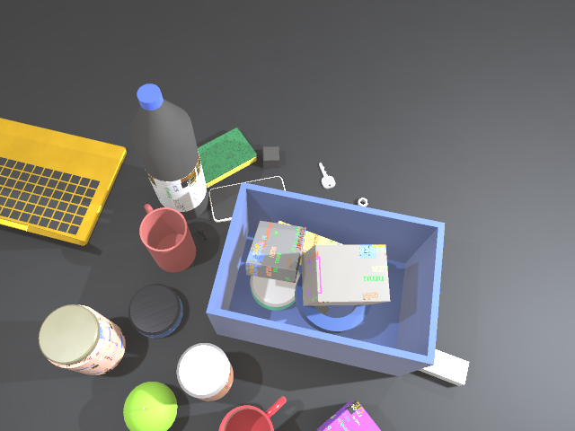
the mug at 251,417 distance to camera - 72.5cm
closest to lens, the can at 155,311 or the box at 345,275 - the box
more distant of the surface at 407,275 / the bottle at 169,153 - the surface at 407,275
